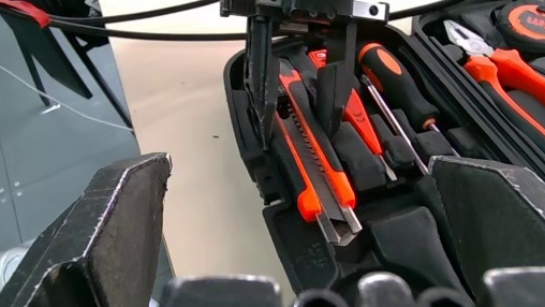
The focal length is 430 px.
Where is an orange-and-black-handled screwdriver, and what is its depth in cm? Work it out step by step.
Position in the image: (391, 76)
Edges: (384, 96), (409, 76)
Apparent size = √((409 - 384)² + (96 - 76)²) = 32 px
Physical size ≈ 2.1 cm
Distance from the camera = focal length × physical size / apparent size = 430 × 2.1 / 32 = 28.2 cm
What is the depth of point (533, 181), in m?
0.072
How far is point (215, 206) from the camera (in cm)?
25.4
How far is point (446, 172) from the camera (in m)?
0.095
